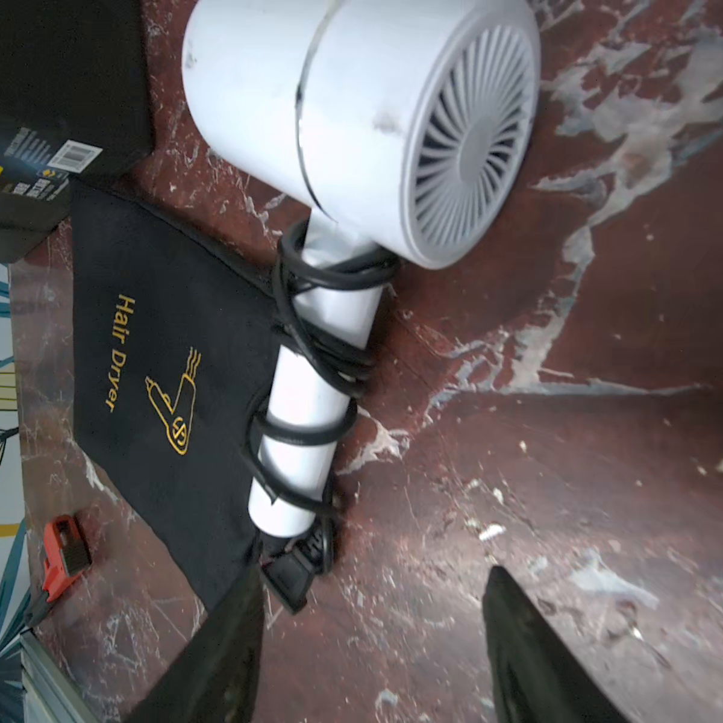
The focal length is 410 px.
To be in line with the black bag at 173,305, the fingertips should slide 0.134 metres to the left.
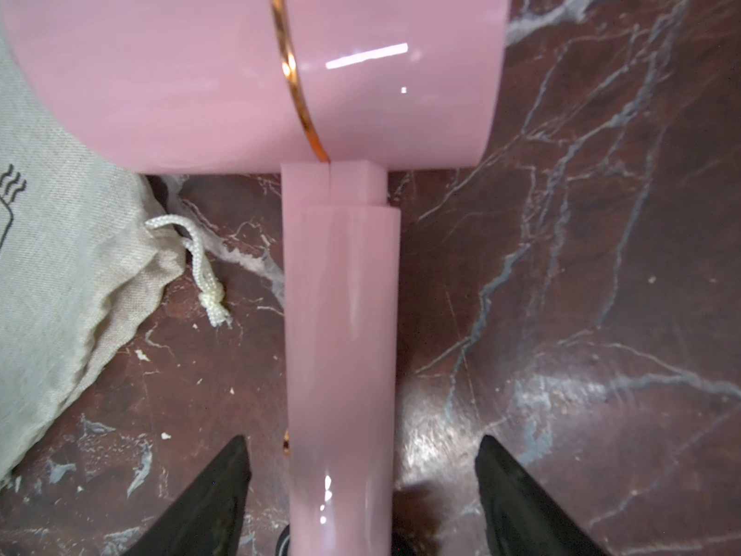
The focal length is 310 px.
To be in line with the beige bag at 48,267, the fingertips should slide 0.164 metres to the left.
